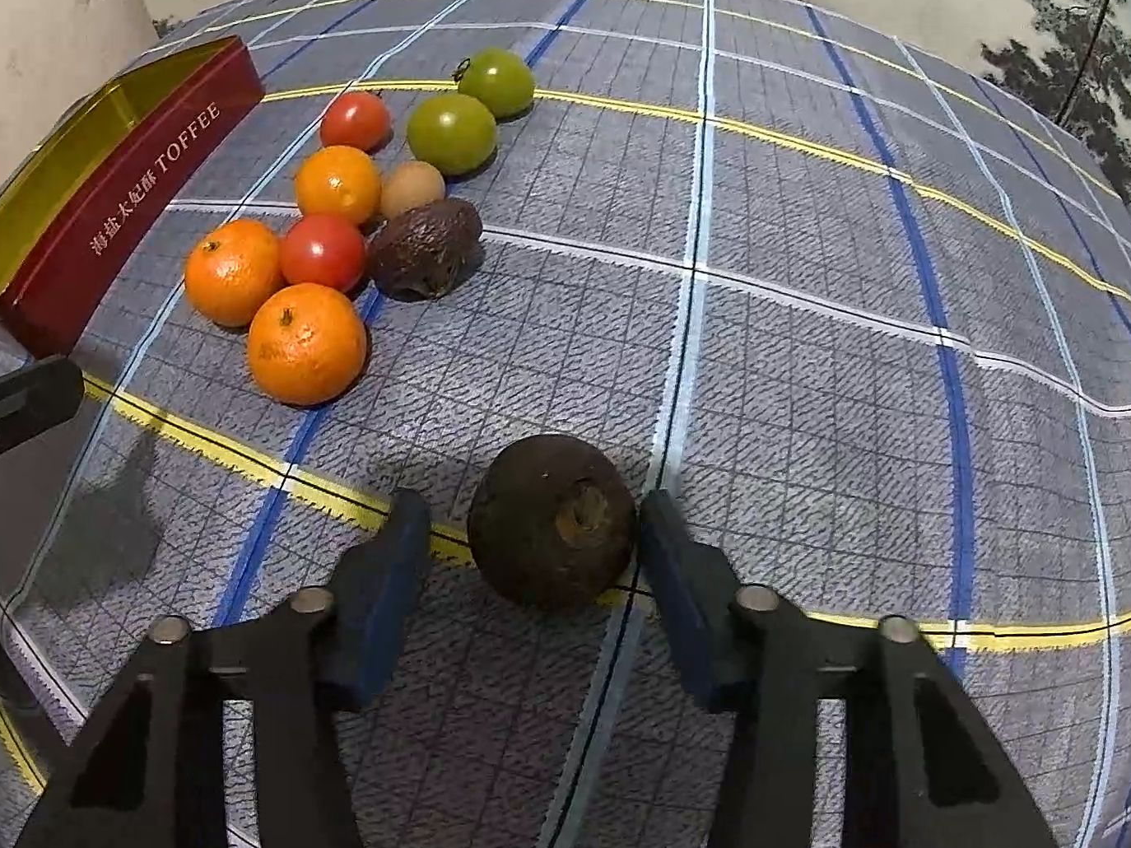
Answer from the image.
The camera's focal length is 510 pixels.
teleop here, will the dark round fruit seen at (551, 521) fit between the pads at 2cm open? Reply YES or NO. NO.
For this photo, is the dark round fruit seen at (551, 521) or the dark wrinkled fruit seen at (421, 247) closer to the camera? The dark round fruit.
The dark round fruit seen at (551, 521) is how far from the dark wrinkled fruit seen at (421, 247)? ~9.0cm.
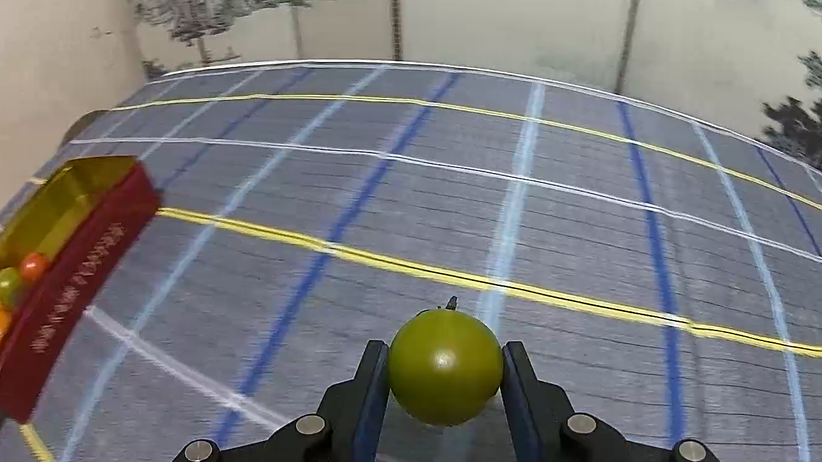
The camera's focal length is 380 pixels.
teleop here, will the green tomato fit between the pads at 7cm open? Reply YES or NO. YES.
